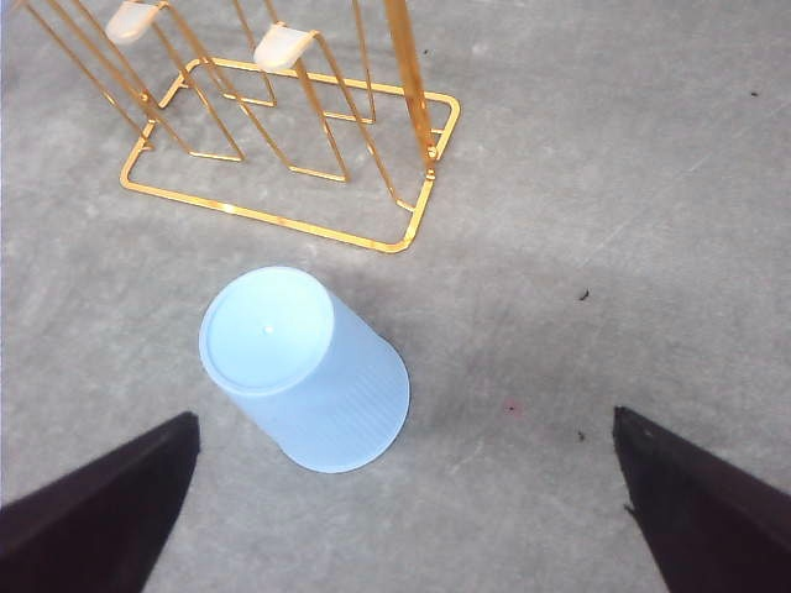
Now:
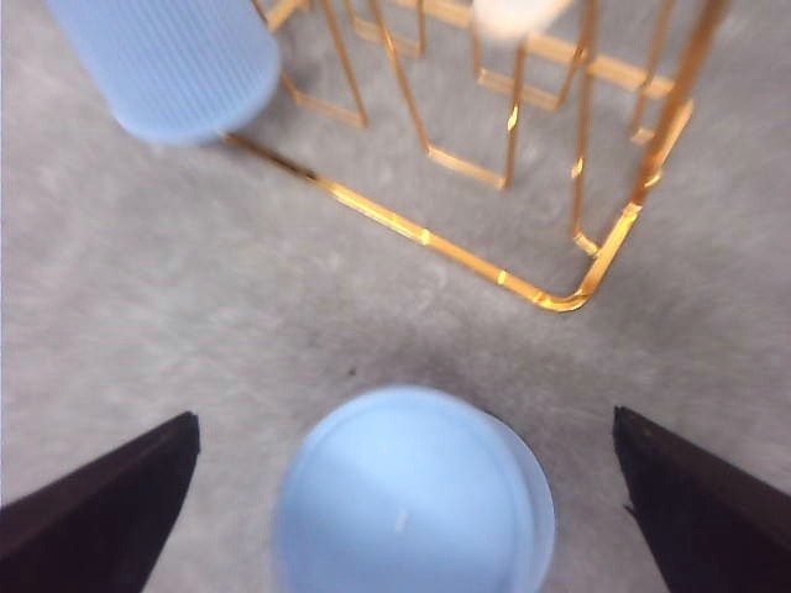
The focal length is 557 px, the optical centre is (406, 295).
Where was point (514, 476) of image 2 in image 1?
[322, 294]
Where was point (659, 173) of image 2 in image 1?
[441, 151]
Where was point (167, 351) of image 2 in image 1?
[125, 346]
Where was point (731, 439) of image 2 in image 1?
[510, 303]
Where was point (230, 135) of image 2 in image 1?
[145, 190]
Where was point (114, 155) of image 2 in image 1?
[58, 222]
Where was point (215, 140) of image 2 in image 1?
[134, 196]
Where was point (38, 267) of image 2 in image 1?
[14, 313]
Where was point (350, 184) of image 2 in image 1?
[240, 204]
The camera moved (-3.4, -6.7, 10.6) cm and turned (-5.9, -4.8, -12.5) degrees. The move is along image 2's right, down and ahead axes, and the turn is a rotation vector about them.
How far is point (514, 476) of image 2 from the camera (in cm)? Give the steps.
Match in image 1: (322, 294)
Lens distortion: small
Corrected for the turn = (322, 294) rotated by (5.9, 4.8, 12.5) degrees = (377, 224)
Parallax in y = 224 - 476 = -252 px
Pixels from centre = 224 - 295 = -71 px
Depth = (focal length × move down - pixels from centre × move ahead) / parallax = (557 × (-6.7) - (-71) × 10.6) / (-252) = (-3731.9 - (-752.6)) / (-252) = -2979.3 / (-252) = 11.8 cm
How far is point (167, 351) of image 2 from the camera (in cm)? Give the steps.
Match in image 1: (125, 346)
Lens distortion: small
Corrected for the turn = (125, 346) rotated by (5.9, 4.8, 12.5) degrees = (183, 233)
Parallax in y = 233 - 351 = -118 px
Pixels from centre = 233 - 295 = -62 px
Depth = (focal length × move down - pixels from centre × move ahead) / parallax = (557 × (-6.7) - (-62) × 10.6) / (-118) = (-3731.9 - (-657.2)) / (-118) = -3074.7 / (-118) = 26.1 cm
